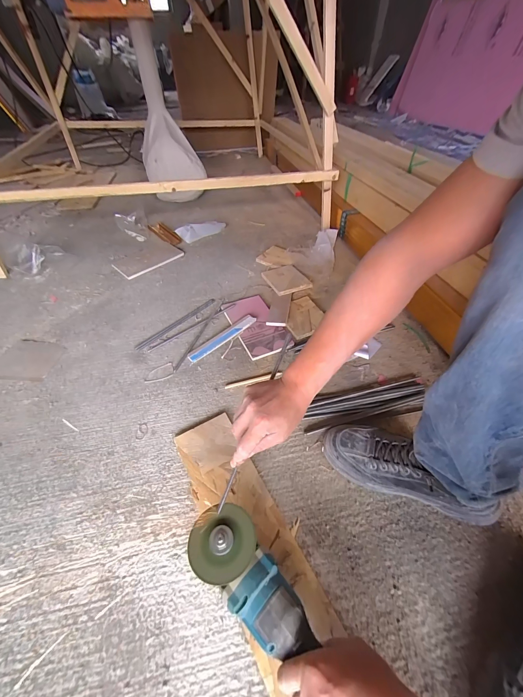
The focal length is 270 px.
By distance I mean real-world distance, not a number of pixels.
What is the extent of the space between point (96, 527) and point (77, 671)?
153 mm

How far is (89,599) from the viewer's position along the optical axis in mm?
377

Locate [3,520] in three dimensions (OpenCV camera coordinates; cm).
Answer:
(-41.8, 27.9, 44.5)

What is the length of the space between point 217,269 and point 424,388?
2.331 feet

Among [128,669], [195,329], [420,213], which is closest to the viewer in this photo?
[420,213]

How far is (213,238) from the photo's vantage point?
112.1cm

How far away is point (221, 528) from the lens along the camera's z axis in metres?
0.344

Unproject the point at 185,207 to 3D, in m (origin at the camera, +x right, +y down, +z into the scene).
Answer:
(-0.376, -0.699, 1.362)

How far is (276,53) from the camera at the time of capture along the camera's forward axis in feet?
4.496

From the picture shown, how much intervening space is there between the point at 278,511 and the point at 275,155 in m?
1.908

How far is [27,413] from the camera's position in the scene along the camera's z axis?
22.81 inches

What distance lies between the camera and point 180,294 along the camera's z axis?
0.850 meters

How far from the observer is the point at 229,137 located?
6.162ft

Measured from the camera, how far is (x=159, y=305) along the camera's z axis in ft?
2.673

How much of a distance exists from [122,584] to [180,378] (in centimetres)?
36.0

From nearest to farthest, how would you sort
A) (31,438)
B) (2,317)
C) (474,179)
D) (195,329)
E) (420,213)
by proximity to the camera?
(474,179) → (420,213) → (31,438) → (195,329) → (2,317)

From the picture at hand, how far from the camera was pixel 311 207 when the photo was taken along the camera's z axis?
132.3 centimetres

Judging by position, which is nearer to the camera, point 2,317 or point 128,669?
point 128,669

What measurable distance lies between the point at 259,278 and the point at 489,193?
0.711 m

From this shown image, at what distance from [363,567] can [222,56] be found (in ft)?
8.380

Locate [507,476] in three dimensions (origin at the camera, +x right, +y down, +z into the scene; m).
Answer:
(0.284, 0.148, 0.318)

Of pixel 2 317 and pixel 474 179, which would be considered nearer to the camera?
pixel 474 179

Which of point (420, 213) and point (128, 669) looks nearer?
point (420, 213)
